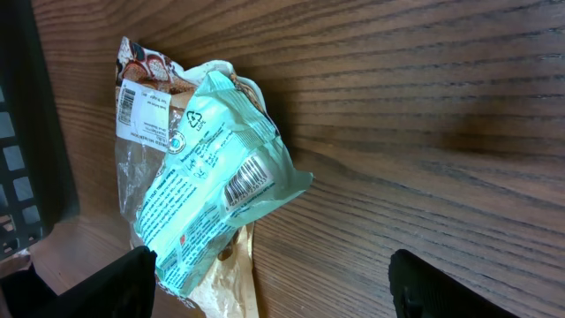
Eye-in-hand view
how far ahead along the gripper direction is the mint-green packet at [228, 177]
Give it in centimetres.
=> Roughly 5.8 centimetres.
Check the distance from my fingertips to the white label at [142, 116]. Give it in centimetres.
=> I'd put it at 14.0 centimetres.
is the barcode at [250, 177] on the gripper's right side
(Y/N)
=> N
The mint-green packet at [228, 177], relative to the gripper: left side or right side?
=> Going by the photo, left.
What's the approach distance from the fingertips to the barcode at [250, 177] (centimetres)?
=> About 4.9 centimetres, forward only.
